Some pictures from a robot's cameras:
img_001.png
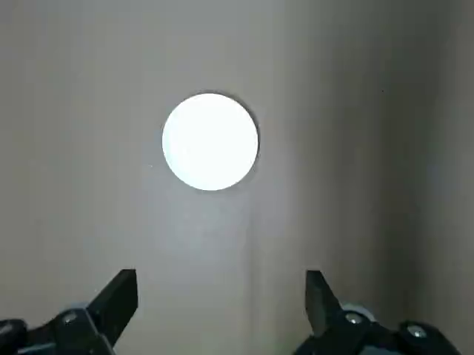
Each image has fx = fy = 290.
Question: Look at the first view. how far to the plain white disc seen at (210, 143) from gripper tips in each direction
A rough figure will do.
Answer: left by 53 mm, then up by 74 mm, then forward by 422 mm

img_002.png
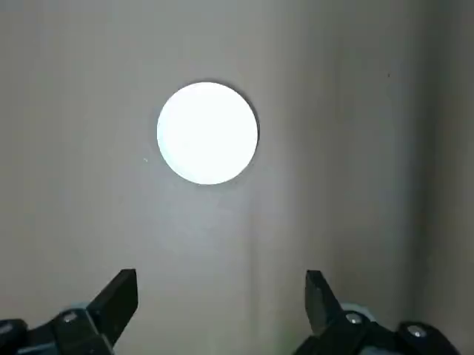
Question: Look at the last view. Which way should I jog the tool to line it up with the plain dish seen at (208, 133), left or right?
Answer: left

